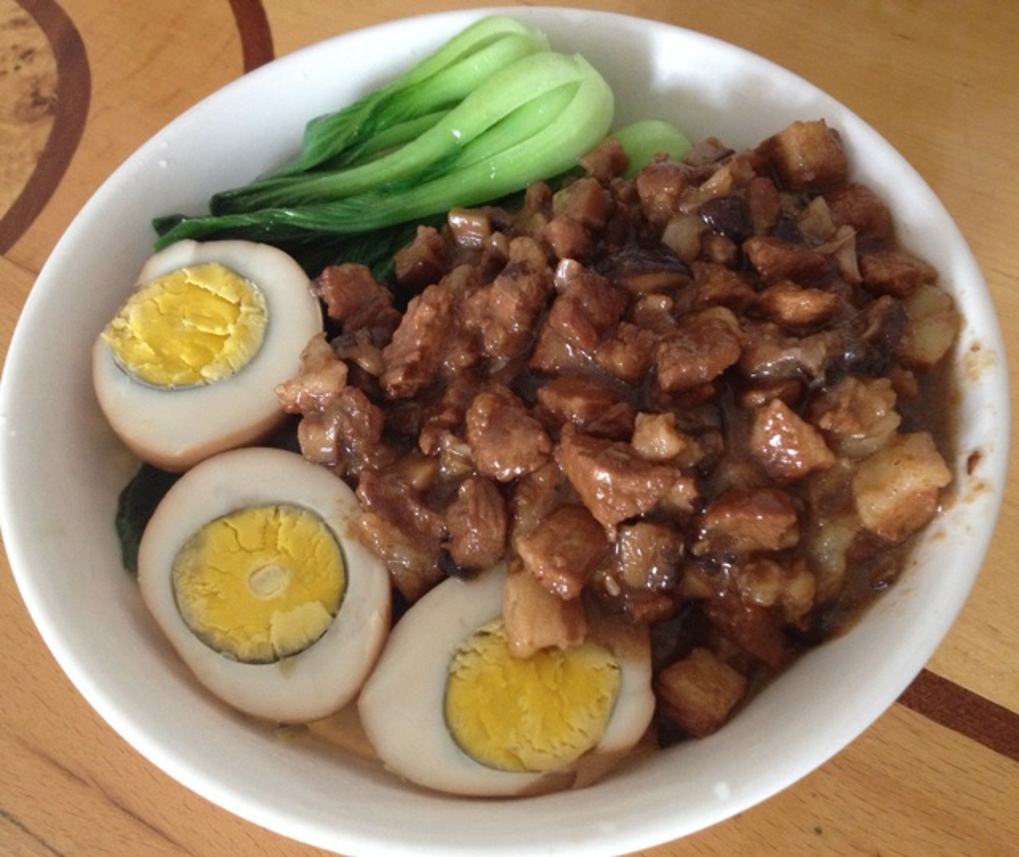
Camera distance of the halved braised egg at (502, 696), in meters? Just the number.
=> 0.24
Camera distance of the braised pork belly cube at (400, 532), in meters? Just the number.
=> 0.25
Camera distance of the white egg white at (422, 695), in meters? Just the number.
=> 0.25
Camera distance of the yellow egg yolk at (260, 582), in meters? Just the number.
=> 0.25
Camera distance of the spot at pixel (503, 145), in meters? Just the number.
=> 0.30
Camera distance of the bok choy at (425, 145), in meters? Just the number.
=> 0.30
